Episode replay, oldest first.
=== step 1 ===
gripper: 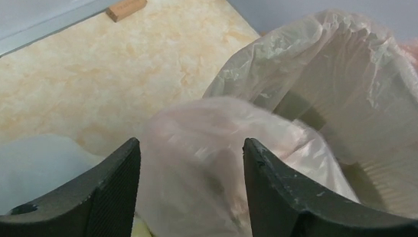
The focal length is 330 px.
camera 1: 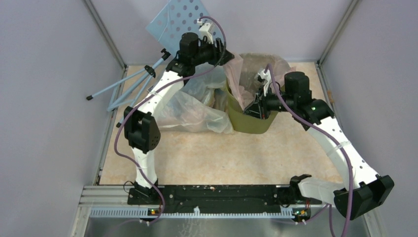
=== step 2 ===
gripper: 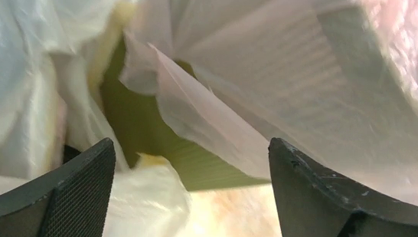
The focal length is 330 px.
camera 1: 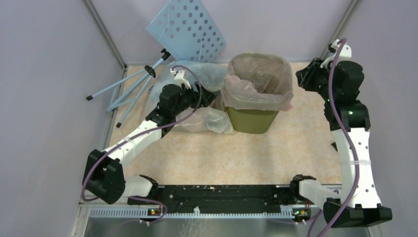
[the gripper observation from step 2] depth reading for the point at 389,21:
0.144 metres
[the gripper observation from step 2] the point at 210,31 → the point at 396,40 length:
0.101 metres
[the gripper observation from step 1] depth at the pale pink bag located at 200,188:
0.158 metres
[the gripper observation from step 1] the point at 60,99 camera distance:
0.444 metres
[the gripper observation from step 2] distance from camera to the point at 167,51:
0.233 metres
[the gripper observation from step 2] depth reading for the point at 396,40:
0.144 metres
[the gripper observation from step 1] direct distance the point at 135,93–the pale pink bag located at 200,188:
0.372 metres
